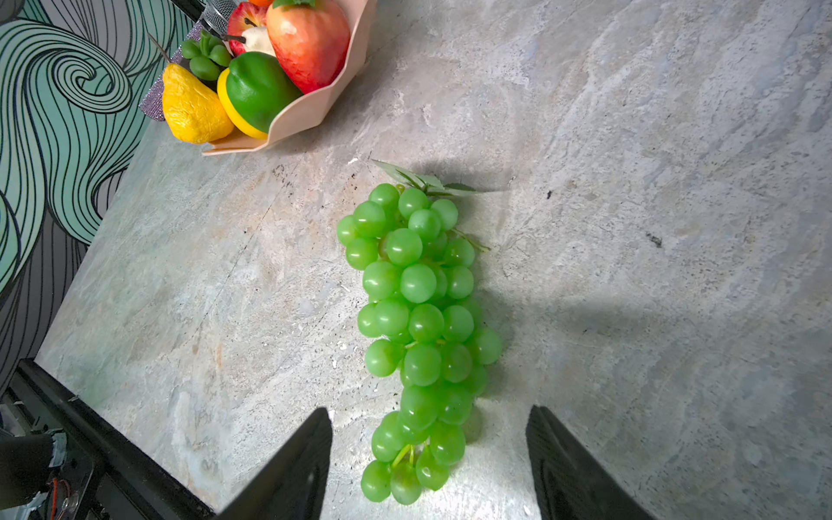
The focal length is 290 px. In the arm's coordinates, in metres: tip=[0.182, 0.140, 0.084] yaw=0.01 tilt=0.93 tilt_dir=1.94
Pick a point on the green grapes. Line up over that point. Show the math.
Green grapes: pixel (418, 323)
Spot straight below the gripper: (472, 409)
Error right in the image ≈ -0.017 m
Error up in the image ≈ 0.035 m
Image right, in the arm's axes = (cos(yaw), sin(yaw)) = (cos(0.01), sin(0.01)) = (1.000, 0.010)
Image up, in the arm's axes = (-sin(yaw), cos(yaw)) = (-0.010, 1.000)
Move = error right × image right + error up × image up = -0.017 × (1.000, 0.010) + 0.035 × (-0.010, 1.000) = (-0.017, 0.035) m
Goal = tip + move = (0.182, 0.140) + (-0.017, 0.035) = (0.165, 0.175) m
Length of the move = √((-0.017)² + 0.035²) = 0.039 m
Already lined up (within 0.02 m)? 0.039 ≥ 0.02, so no
